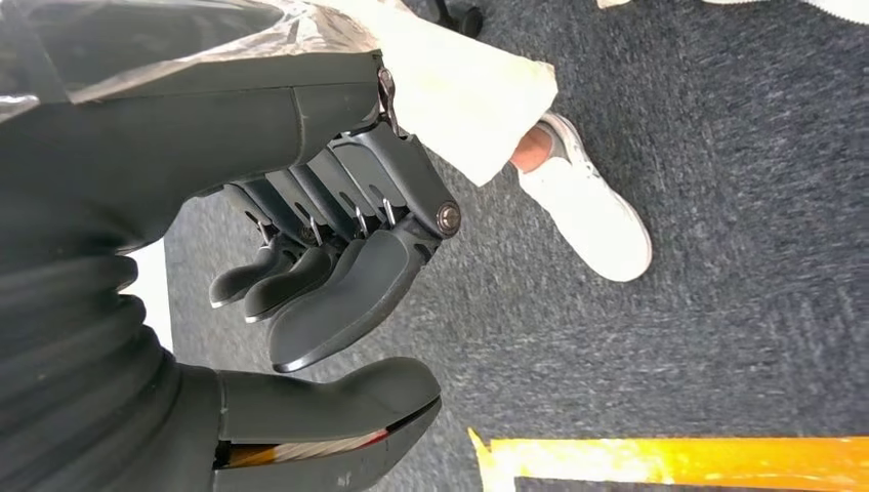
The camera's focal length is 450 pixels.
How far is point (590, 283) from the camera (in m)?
0.653
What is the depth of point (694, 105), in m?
0.578
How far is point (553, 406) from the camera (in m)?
0.682
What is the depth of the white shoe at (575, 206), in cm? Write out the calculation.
Physical size ≈ 8.2 cm
Edges: (556, 221), (606, 184)
Size in the image = √((606 - 556)² + (221 - 184)²) = 62 px
Distance from the camera = focal length × physical size / size in the image = 450 × 8.2 / 62 = 59.5 cm
